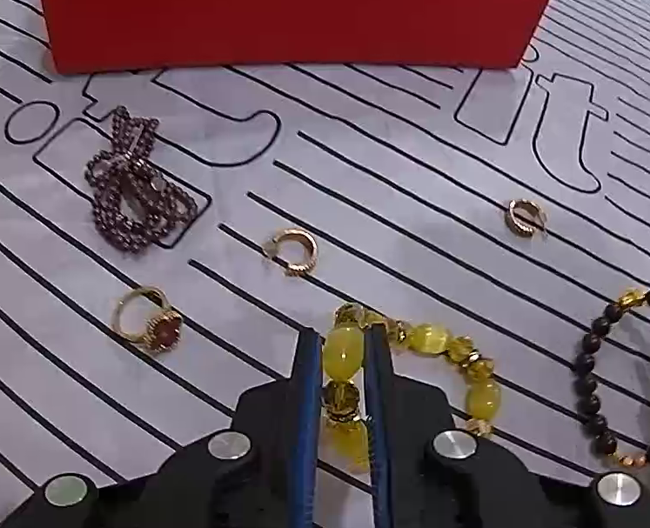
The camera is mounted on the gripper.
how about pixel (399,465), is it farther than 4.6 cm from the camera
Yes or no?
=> yes
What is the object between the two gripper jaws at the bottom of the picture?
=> It is a bracelet made of yellow beads.
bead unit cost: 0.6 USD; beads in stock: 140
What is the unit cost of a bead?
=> Each bead costs 0.6 USD.
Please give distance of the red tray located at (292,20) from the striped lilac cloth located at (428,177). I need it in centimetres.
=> 9.0 cm
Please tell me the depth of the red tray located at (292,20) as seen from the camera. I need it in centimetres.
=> 21.5 cm
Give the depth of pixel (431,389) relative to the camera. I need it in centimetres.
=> 9.6 cm
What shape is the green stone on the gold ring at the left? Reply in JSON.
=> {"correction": "The stone on the gold ring at the left is reddish-brown, not green.", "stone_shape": "roundish"}
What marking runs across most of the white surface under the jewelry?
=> Black diagonal lines
